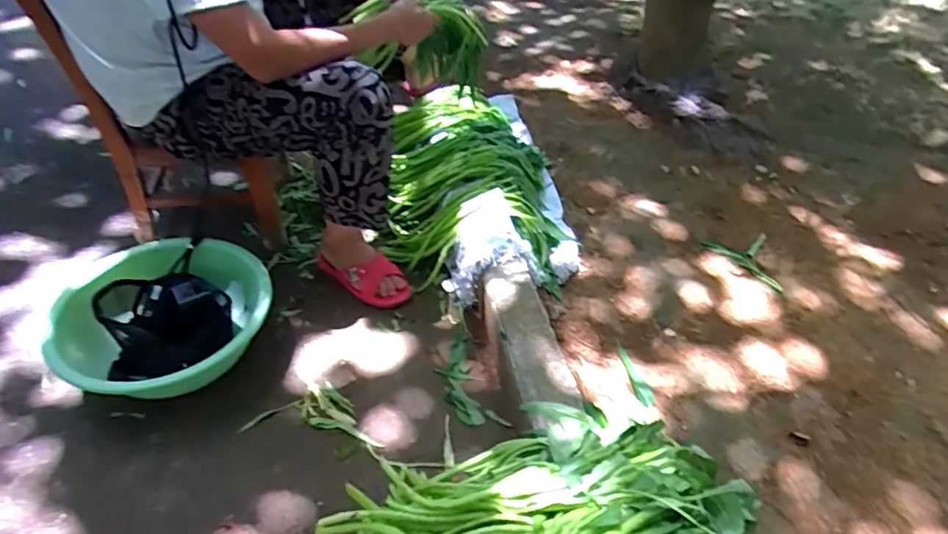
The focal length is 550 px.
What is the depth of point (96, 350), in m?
0.923
